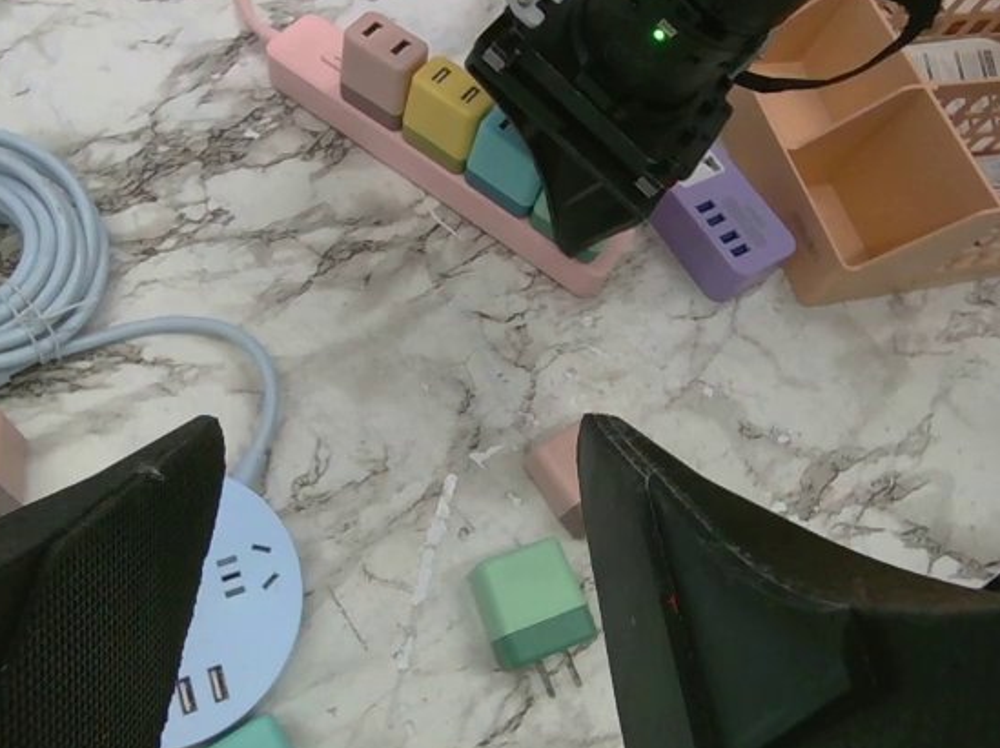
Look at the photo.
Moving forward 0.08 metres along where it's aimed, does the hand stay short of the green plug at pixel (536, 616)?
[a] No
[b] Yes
a
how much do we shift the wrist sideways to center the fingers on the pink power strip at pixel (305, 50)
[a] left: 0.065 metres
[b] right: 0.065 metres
a
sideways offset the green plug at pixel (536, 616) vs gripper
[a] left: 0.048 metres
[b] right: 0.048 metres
b
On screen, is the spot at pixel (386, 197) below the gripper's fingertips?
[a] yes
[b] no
b
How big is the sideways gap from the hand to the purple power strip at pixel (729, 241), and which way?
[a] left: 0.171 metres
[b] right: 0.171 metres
b
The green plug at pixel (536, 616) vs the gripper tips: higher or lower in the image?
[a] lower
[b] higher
a
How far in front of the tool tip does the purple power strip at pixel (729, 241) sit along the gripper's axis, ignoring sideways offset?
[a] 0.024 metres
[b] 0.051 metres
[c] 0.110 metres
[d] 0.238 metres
d
